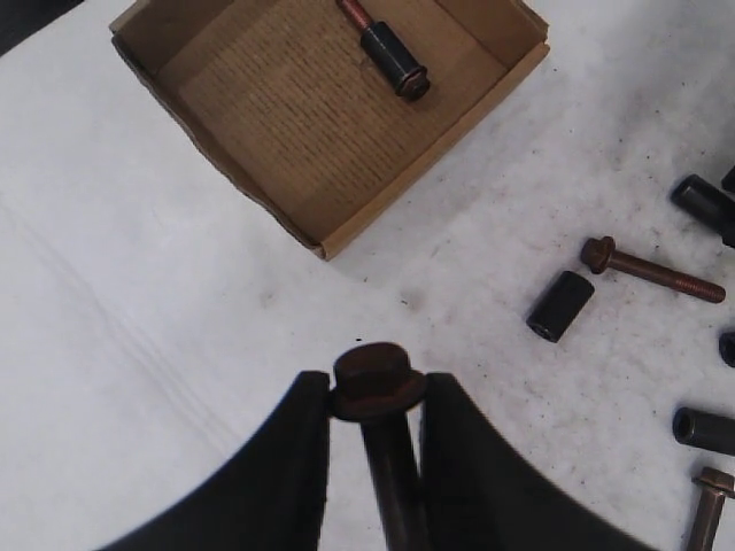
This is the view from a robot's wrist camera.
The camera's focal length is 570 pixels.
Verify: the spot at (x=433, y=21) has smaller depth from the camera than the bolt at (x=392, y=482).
no
